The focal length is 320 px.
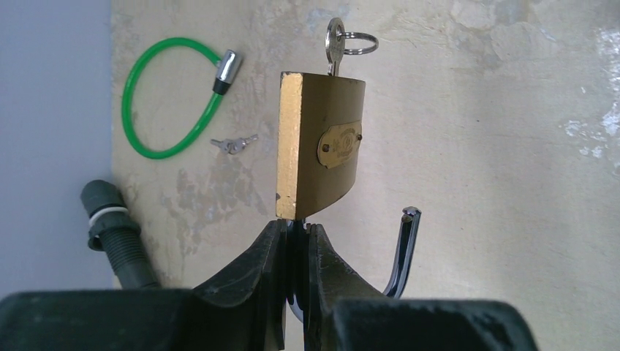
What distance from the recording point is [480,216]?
0.284 m

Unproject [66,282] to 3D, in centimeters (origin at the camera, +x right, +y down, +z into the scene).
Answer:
(-39.0, 16.6, 49.1)

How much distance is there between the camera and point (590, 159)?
249mm

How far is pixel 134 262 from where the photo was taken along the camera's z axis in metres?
0.466

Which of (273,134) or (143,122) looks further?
(143,122)

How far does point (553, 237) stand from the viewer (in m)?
0.258

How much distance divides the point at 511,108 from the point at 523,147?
3.6 centimetres

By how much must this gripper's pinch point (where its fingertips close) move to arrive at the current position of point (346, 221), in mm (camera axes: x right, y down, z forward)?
(43, 25, 196)

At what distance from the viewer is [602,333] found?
0.242 metres

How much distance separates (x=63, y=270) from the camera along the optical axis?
1.607 ft

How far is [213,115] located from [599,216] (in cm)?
43.3

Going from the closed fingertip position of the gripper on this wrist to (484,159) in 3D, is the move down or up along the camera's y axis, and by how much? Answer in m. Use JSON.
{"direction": "up", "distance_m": 0.040}

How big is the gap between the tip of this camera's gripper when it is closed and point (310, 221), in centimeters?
21.9

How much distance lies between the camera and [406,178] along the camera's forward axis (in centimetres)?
31.6

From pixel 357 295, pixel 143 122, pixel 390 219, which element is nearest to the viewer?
pixel 357 295

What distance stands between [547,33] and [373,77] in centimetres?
15.3

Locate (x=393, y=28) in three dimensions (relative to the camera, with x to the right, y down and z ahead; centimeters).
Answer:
(8.3, -15.5, 32.9)

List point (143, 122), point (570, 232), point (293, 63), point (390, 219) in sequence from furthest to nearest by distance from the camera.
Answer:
1. point (143, 122)
2. point (293, 63)
3. point (390, 219)
4. point (570, 232)

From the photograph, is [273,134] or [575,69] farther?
[273,134]

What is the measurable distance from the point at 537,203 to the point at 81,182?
2.069 feet

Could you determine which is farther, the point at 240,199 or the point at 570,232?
the point at 240,199

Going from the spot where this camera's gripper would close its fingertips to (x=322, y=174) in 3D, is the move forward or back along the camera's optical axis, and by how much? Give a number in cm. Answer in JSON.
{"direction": "back", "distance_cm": 2.9}

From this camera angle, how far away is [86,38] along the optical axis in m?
0.544

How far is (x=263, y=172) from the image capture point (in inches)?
15.75

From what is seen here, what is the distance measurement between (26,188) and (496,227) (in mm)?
612

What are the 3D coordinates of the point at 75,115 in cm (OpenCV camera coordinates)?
(-39.7, -10.1, 52.0)

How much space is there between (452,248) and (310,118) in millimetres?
246
